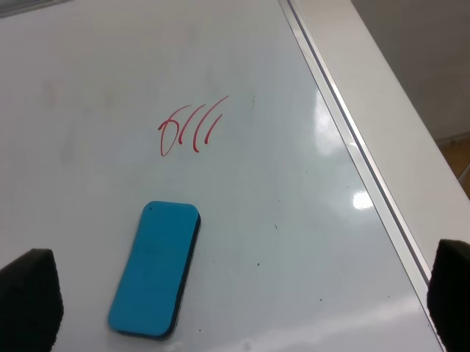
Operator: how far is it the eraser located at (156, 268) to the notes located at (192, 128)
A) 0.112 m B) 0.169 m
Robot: B
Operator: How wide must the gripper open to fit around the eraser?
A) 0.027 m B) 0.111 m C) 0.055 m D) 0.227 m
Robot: C
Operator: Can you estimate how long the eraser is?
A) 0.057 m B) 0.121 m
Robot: B
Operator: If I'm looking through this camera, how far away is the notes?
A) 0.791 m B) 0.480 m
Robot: B
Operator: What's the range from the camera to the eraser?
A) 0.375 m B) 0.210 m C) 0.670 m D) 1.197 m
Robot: A
